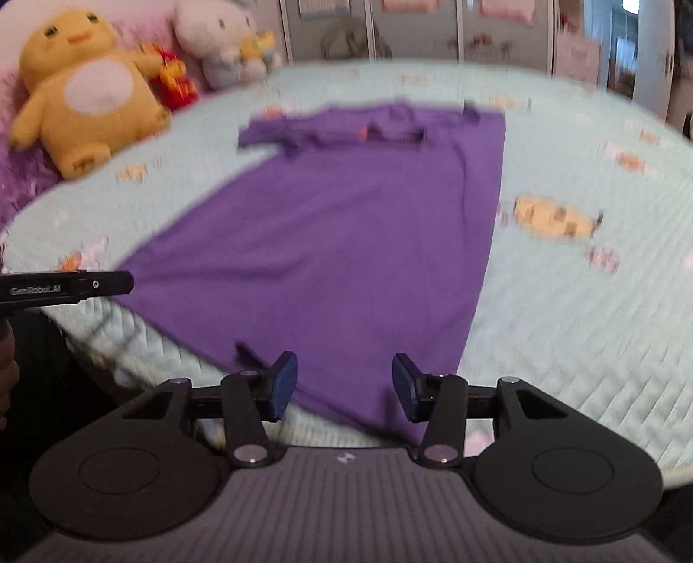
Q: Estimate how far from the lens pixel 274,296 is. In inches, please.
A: approximately 9.2 inches
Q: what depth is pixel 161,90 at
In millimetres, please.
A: approximately 936 millimetres
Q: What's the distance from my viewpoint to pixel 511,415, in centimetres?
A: approximately 6.7 centimetres
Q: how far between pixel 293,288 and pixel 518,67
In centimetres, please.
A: approximately 246.9 centimetres
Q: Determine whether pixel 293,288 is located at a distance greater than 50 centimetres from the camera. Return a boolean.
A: false
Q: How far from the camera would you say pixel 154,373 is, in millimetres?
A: approximately 189 millimetres
